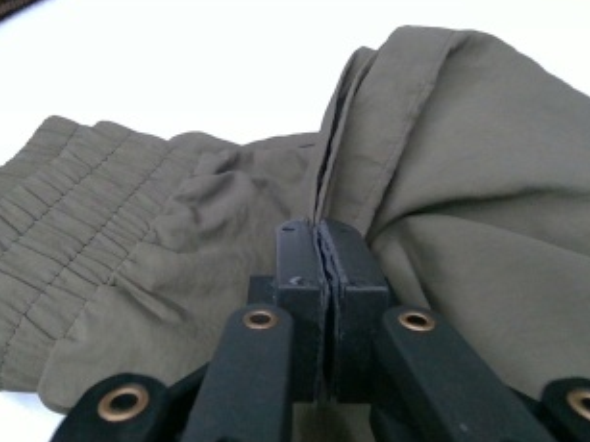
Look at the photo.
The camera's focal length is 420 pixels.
Question: Estimate depth: the point at x=268, y=319.
A. 3.9 cm
B. 7.2 cm
Answer: B

Question: Need depth of the point at x=360, y=302 from the camera.
A. 4.1 cm
B. 7.5 cm
Answer: B

Question: What's the distance to the point at x=185, y=291 from the camera position?
A. 14.1 cm
B. 30.0 cm
Answer: A

Question: I'd like the distance from the camera to the point at x=20, y=279.
A. 19.8 cm
B. 12.3 cm
Answer: B

Question: What distance separates the point at x=12, y=123 from the camera?
A. 56.5 cm
B. 24.4 cm
C. 37.1 cm
D. 16.0 cm
Answer: B

Question: what is distance between the point at x=12, y=123 and the point at x=268, y=319
A. 9.0 cm
B. 15.0 cm
C. 5.4 cm
D. 25.2 cm
Answer: D

Question: What's the camera's distance to the point at x=318, y=31?
A. 7.2 cm
B. 3.7 cm
C. 14.0 cm
D. 27.4 cm
Answer: D

Question: Looking at this photo, what's the depth of the point at x=227, y=246?
A. 4.9 cm
B. 7.4 cm
C. 16.3 cm
D. 10.9 cm
Answer: C

